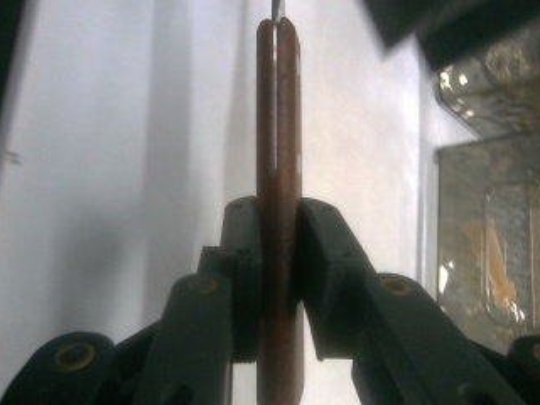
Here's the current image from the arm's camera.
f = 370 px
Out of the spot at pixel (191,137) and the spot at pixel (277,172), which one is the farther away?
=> the spot at pixel (191,137)
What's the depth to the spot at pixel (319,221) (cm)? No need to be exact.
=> 8 cm
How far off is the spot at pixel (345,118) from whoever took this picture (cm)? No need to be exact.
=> 19 cm
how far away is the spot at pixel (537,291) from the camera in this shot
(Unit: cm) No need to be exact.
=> 21 cm
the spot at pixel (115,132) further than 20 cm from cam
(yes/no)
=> no
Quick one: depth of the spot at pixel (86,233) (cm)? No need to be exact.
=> 10 cm
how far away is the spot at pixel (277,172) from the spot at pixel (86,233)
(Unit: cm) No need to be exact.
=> 6 cm
